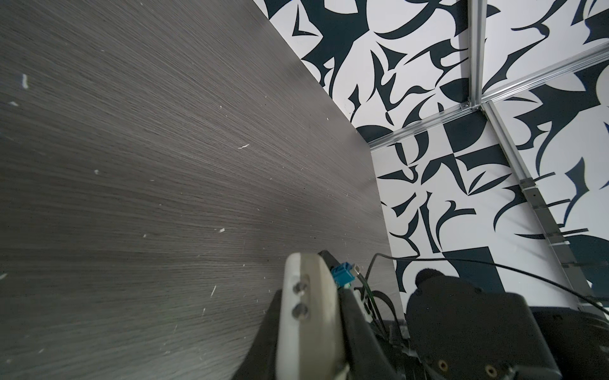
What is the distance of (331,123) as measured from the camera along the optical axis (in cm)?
62.5

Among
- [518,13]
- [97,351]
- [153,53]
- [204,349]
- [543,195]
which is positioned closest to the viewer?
[97,351]

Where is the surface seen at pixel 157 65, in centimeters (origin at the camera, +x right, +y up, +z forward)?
(-16.7, 11.6, 22.8)

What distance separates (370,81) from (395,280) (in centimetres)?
63.2

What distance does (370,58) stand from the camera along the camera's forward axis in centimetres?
62.8

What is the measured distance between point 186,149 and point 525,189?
0.904 meters

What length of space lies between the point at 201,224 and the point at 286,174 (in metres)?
0.175

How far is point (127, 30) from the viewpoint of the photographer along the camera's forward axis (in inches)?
8.35

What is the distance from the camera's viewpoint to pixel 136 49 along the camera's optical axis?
0.214 m

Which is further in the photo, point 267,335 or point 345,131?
point 345,131

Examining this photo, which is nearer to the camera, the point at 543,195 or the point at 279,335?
the point at 279,335

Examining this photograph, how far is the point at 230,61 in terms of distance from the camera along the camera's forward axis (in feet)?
1.073

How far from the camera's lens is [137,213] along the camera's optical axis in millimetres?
179

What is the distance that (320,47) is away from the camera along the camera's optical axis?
1.909ft

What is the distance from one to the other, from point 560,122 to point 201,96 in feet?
3.315

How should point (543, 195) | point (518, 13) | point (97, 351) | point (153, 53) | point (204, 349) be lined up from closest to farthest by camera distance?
1. point (97, 351)
2. point (204, 349)
3. point (153, 53)
4. point (518, 13)
5. point (543, 195)

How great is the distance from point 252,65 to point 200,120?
0.175 m

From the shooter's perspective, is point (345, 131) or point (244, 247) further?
point (345, 131)

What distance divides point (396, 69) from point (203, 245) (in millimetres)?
706

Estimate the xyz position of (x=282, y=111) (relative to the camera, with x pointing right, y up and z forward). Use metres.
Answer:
(-0.059, 0.128, 0.416)

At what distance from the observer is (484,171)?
0.745m

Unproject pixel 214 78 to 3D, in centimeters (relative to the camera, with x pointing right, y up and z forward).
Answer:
(-13.5, 13.2, 29.2)

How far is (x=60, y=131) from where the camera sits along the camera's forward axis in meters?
0.154
